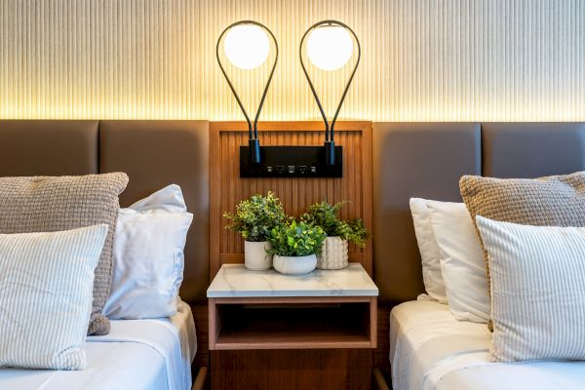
From the brown leather headboard @ (408, 179) to the white pillow @ (149, 256) it is 84 cm.
The brown leather headboard @ (408, 179) is at a depth of 218 cm.
The estimated depth of the white pillow @ (149, 256) from the camera is 196 cm.
The depth at the surface at (2, 3) is 225 cm.
The 3D distance between the wall-mounted lamp @ (330, 58) and the black lamp mount plate @ (291, 162) comes to 35 cm.
The depth at the black lamp mount plate is 222 cm.
The headboard cushion panel @ (162, 169) lies at a distance from the surface at (232, 15) of about 56 cm.
The camera sees the wall-mounted lamp @ (330, 58) at a depth of 216 cm.
